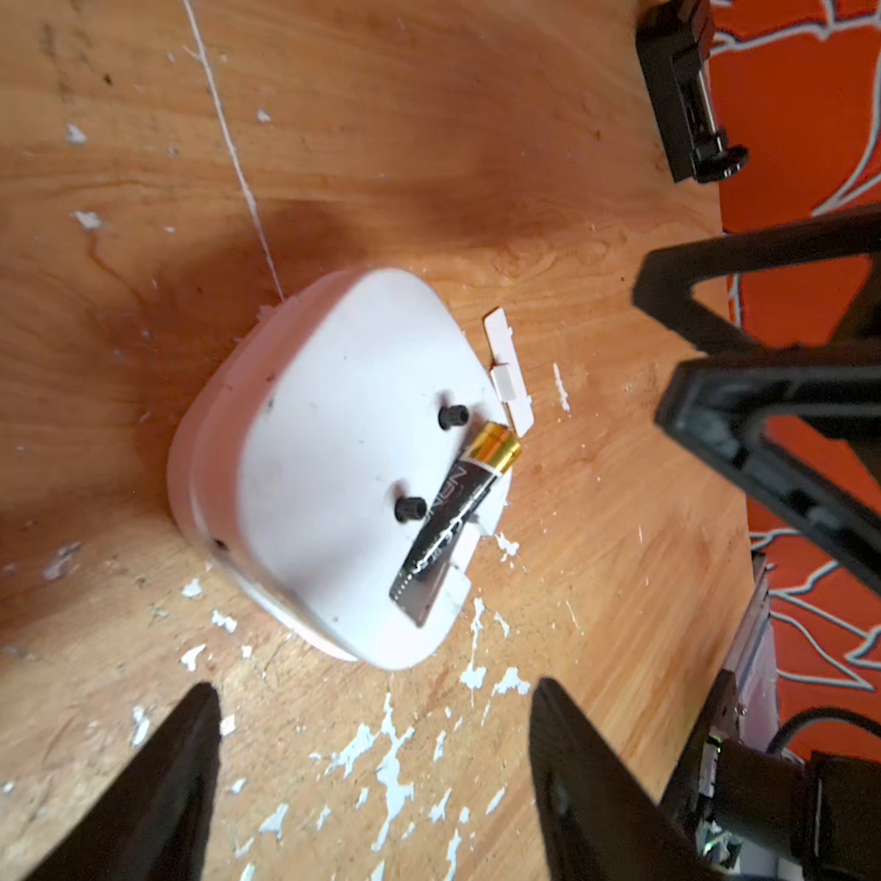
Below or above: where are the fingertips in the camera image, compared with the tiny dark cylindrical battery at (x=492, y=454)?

below

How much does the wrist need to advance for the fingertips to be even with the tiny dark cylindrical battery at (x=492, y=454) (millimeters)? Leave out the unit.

66

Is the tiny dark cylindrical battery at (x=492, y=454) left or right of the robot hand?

right

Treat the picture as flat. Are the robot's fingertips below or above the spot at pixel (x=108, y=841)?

above

